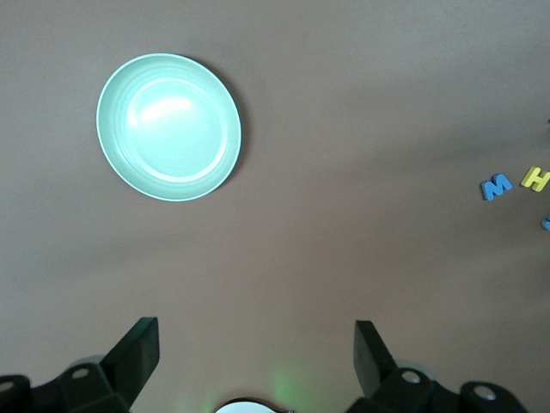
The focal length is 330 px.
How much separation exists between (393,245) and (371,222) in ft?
0.187

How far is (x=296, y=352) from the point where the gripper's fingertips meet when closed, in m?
0.504

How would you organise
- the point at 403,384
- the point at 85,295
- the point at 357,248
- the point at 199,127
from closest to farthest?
the point at 403,384, the point at 199,127, the point at 357,248, the point at 85,295

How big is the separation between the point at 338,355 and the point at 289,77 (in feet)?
1.627

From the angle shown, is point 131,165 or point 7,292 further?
point 7,292

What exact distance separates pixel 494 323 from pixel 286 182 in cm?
46.2

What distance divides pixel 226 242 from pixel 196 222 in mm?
58

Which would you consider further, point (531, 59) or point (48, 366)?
point (48, 366)

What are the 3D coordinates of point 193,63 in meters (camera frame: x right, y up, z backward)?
(-0.108, 0.189, -0.426)

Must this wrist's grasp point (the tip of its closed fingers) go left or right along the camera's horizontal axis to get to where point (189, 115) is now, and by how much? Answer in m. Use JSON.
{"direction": "left", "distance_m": 0.115}

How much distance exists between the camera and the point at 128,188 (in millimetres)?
512

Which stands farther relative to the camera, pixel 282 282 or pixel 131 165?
pixel 282 282

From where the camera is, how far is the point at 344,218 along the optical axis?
528 millimetres

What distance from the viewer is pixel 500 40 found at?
44.0cm

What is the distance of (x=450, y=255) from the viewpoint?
1.808 feet

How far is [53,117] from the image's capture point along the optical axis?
0.476 metres

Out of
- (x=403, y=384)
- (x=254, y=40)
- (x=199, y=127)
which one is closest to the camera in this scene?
(x=403, y=384)

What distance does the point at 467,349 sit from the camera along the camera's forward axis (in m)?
0.619

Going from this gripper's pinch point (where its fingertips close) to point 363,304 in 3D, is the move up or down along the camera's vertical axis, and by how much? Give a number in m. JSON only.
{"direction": "down", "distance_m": 0.103}

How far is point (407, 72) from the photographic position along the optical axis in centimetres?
45.4

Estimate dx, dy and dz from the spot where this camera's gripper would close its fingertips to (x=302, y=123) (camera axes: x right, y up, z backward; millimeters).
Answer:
(45, 186, -314)

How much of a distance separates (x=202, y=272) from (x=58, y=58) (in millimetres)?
374

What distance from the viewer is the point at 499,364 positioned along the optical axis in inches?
24.81

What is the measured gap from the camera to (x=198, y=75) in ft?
1.454

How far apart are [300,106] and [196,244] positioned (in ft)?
0.894

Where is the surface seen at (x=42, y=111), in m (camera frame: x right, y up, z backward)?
(-0.337, 0.141, -0.474)

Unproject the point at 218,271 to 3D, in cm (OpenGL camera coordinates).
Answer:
(-10.0, -10.4, -56.3)
